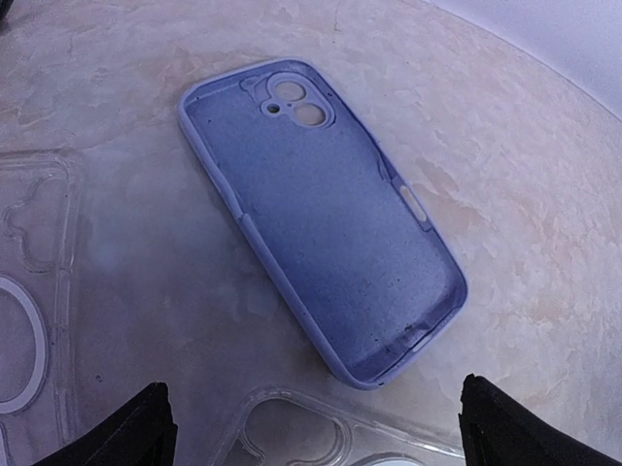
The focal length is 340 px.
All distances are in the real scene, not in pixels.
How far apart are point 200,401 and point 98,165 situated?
0.345 feet

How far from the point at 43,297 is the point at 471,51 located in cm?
33.4

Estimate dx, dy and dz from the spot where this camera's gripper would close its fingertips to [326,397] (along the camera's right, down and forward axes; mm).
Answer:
(4, 12, 28)

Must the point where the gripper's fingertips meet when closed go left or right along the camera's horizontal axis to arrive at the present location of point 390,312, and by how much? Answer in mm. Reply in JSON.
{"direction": "right", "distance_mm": 31}

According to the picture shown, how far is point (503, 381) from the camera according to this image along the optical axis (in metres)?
0.147

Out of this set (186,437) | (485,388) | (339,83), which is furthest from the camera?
(339,83)

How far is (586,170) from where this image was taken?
0.247 m

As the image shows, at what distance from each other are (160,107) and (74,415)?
0.451ft

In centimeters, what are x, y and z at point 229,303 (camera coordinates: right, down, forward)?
(-3.1, 2.6, 12.5)

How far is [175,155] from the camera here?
0.139m

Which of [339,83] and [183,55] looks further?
[339,83]

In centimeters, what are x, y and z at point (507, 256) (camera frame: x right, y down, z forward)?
(11.2, 1.3, 17.4)

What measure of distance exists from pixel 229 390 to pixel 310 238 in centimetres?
6.7

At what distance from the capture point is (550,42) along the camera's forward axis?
11.98 inches

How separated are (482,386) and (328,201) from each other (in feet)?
0.314

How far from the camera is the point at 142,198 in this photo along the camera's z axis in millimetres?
128

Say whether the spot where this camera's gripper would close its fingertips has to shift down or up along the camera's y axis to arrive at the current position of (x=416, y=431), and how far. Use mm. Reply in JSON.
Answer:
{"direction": "down", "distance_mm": 34}

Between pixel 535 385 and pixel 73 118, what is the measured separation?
0.277m

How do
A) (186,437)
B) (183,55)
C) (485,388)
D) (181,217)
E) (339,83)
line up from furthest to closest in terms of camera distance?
(339,83) → (183,55) → (181,217) → (186,437) → (485,388)

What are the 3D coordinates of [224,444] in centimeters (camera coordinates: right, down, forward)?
(-3.2, 7.6, 10.6)

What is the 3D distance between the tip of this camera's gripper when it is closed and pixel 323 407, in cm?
3.1

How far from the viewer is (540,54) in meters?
0.325

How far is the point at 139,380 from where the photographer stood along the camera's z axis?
10.5 centimetres

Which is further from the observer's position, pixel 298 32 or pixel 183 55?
pixel 298 32

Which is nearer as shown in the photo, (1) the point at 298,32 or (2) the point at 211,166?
(2) the point at 211,166

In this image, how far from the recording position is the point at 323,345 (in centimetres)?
12.1

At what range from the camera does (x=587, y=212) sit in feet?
0.729
